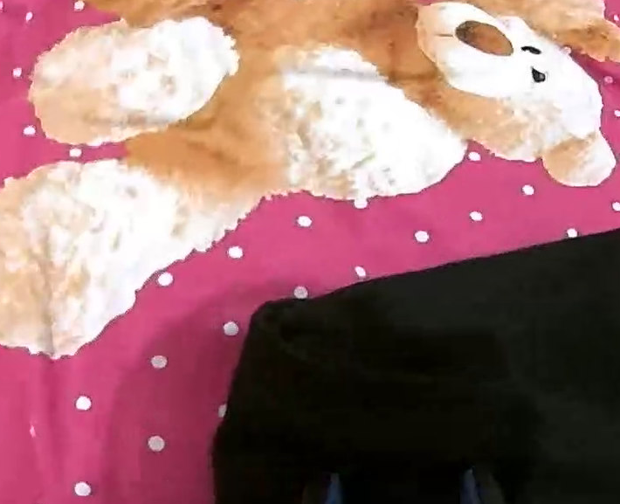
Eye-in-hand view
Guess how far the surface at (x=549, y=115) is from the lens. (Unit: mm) 175 mm
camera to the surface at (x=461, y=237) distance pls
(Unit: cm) 15.4 cm
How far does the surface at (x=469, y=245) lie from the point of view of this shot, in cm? 15.3 cm
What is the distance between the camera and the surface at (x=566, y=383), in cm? 12.2 cm
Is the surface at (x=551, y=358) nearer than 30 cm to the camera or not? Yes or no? Yes
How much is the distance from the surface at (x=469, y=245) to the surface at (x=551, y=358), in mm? 44 mm
